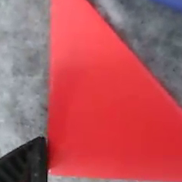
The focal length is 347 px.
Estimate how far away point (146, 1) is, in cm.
11.2
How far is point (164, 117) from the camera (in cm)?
11.2
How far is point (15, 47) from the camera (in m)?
0.118
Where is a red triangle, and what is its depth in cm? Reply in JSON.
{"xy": [118, 117], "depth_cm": 11.3}
